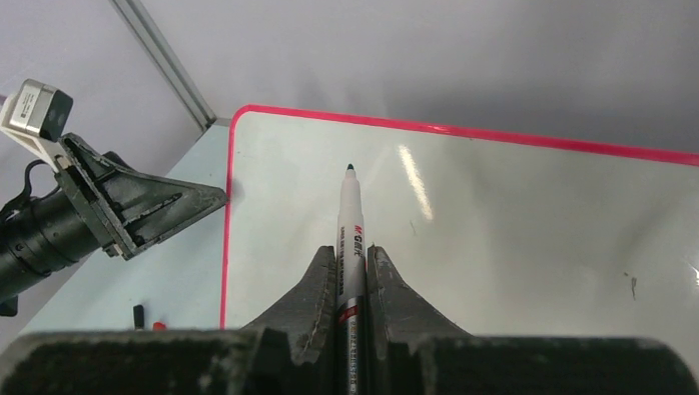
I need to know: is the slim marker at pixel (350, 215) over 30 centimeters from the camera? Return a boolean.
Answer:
false
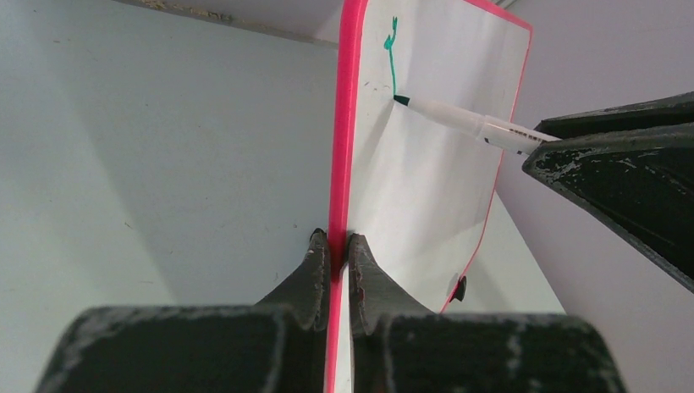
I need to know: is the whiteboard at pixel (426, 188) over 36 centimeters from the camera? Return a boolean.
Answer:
false
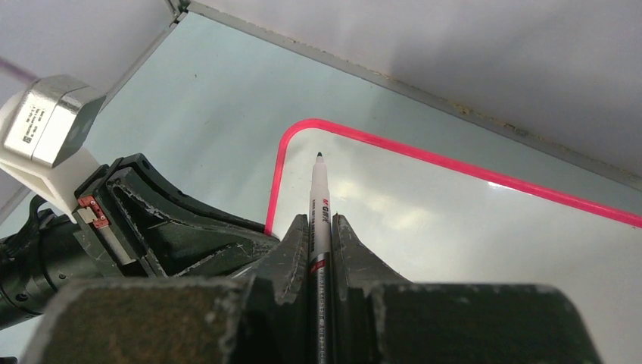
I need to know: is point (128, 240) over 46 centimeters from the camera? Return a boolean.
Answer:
false
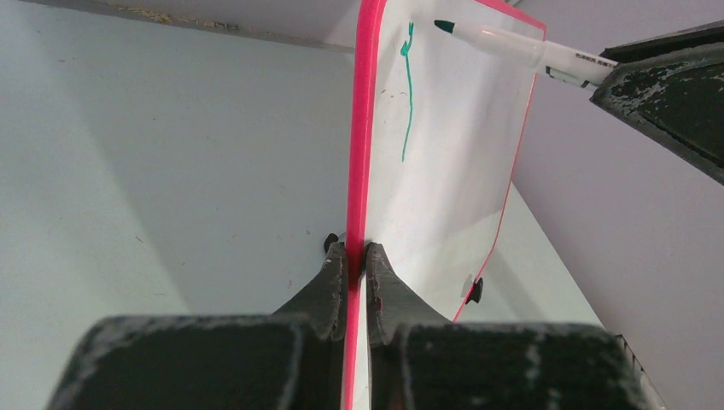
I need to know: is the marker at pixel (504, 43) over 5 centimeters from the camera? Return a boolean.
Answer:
true
